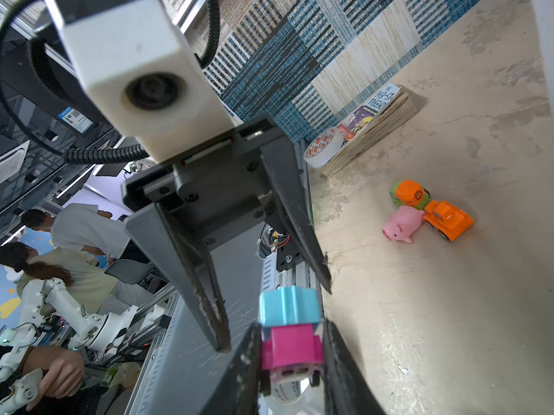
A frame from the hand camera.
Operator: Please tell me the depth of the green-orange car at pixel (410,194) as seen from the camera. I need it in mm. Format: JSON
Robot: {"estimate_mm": 270}
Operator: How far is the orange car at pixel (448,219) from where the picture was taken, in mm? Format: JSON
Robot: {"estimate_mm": 231}
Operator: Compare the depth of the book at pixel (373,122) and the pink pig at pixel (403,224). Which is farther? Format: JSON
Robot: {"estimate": "book"}
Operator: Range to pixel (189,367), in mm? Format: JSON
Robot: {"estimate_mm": 488}
